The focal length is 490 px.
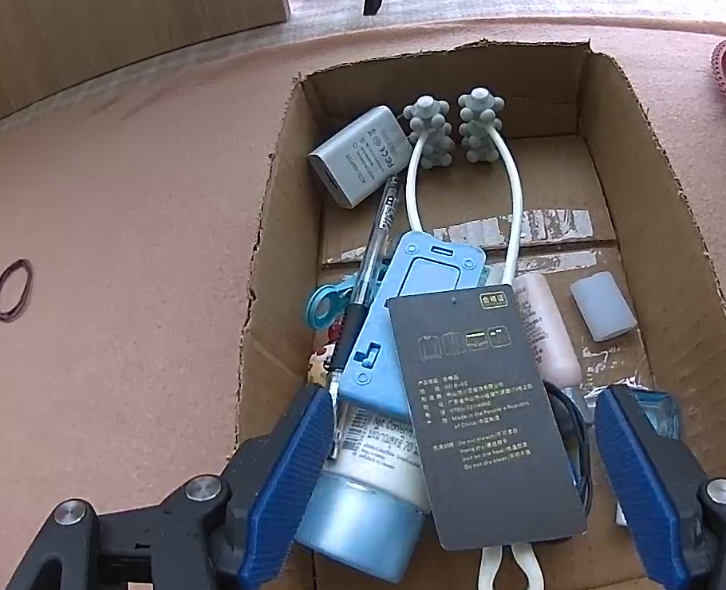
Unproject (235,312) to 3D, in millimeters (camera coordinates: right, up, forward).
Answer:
(-69, -10, 261)

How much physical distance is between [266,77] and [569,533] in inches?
14.29

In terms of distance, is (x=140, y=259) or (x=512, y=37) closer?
(x=140, y=259)

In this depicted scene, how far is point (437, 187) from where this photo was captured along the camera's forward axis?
26.2cm

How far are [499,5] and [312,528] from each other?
1.344 feet

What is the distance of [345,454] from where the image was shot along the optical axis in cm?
17.4

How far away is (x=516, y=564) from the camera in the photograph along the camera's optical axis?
0.16 m

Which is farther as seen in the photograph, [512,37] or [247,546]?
[512,37]

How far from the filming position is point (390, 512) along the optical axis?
0.527 feet

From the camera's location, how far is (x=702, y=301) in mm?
151

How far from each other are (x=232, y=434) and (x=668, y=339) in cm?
20.4

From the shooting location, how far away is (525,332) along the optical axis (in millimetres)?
178

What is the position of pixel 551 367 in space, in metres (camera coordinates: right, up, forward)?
(0.074, -0.030, 0.185)

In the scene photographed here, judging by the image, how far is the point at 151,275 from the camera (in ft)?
0.94

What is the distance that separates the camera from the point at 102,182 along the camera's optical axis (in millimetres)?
347

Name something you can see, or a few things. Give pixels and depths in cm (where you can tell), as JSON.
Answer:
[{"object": "clear pen", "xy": [372, 269]}, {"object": "pale pink tube", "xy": [552, 333], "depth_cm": 19.1}, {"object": "small translucent cap", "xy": [604, 305], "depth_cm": 20.1}, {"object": "grey charger block", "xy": [356, 156], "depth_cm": 24.5}, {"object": "pale blue capped tube", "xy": [364, 517], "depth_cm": 16.0}]

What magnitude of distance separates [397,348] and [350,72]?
15.5 centimetres

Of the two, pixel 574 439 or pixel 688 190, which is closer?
pixel 574 439
